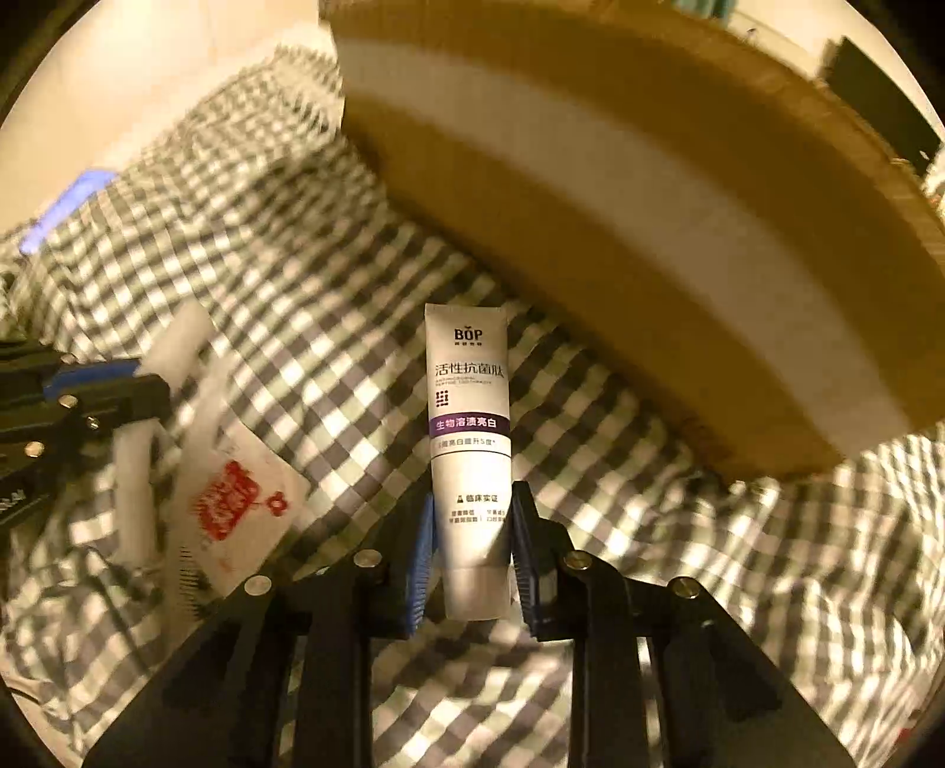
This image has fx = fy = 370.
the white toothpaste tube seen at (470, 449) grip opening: 2.6 cm
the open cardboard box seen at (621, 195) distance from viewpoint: 8.3 cm
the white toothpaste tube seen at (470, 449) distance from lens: 11.2 cm
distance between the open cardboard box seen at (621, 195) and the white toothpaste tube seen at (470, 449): 8.8 cm
